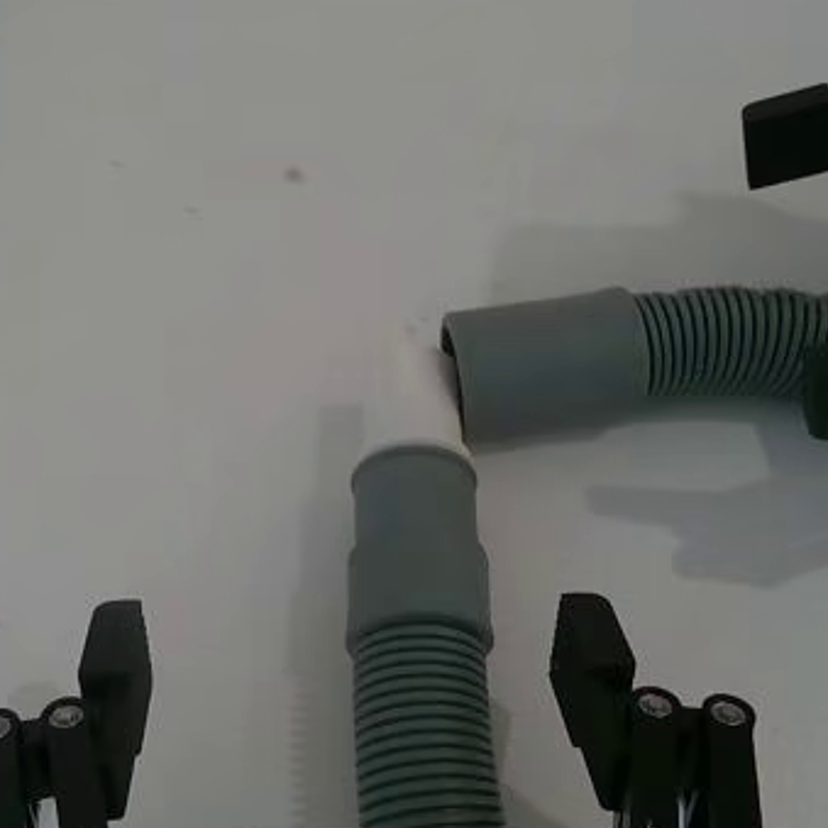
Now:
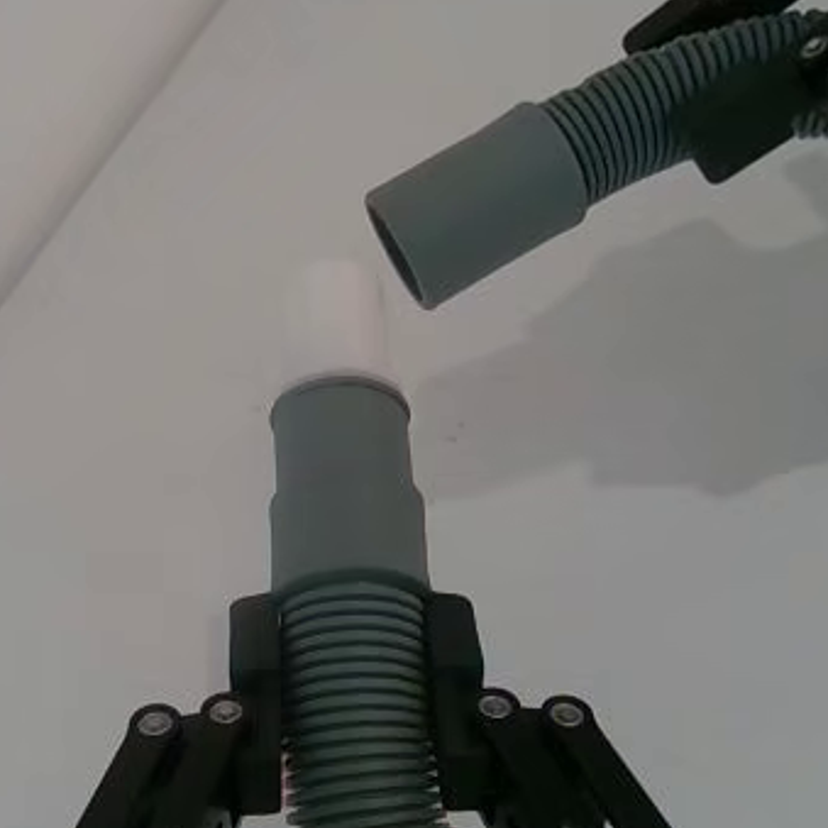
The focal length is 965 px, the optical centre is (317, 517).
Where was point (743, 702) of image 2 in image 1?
hidden
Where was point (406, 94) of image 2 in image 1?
out of view
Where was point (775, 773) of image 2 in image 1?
out of view
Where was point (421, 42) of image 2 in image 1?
out of view
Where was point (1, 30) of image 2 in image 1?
out of view
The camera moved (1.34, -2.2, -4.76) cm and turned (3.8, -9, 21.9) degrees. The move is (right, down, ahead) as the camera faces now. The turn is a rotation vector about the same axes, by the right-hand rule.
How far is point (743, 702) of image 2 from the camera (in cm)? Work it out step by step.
Match in image 1: hidden, so can't triangulate
Estimated depth ≈ 20.0 cm
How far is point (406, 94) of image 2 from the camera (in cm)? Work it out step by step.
Match in image 1: out of view, so can't triangulate
Estimated depth ≈ 35.9 cm
